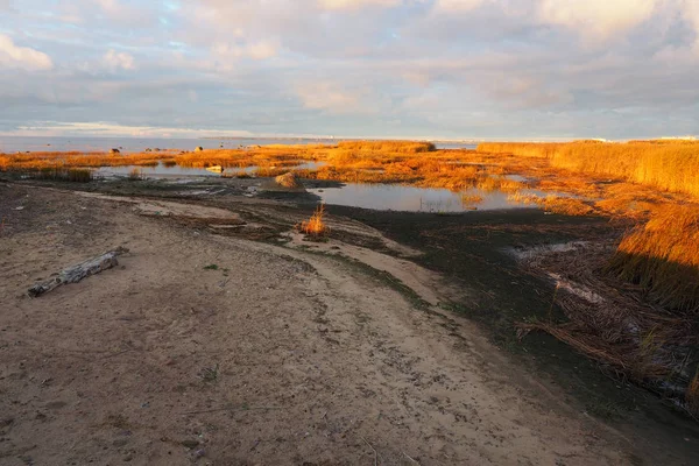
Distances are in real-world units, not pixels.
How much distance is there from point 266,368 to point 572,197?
24.4 m

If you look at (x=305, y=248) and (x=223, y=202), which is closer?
(x=305, y=248)

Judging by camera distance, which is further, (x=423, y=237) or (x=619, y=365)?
(x=423, y=237)

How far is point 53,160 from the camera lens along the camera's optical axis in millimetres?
40344

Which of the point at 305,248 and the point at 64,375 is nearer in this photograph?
the point at 64,375

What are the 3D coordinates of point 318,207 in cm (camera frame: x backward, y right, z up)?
(-1944, -146, 118)

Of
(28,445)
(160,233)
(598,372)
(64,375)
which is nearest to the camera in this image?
(28,445)

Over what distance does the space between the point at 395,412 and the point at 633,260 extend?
27.7ft

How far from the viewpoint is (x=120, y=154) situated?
53.5m

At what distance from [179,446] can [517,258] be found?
10.7 metres

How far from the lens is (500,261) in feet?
38.0

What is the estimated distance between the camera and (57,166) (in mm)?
31688

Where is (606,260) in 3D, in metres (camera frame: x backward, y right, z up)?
(-11.24, 7.02, -0.75)

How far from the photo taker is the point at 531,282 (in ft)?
32.1

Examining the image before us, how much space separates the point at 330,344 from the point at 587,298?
637 centimetres

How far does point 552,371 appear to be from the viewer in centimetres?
580

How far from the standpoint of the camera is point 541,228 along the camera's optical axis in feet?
52.3

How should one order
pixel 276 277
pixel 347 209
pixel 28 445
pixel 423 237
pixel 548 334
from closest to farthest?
pixel 28 445 < pixel 548 334 < pixel 276 277 < pixel 423 237 < pixel 347 209

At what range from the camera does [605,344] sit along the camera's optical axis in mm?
6867

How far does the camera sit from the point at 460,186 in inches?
1115

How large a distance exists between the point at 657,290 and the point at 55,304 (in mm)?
11503

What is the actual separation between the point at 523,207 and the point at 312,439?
63.8 ft

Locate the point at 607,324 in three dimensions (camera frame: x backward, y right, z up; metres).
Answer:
(-7.70, 4.83, -1.71)
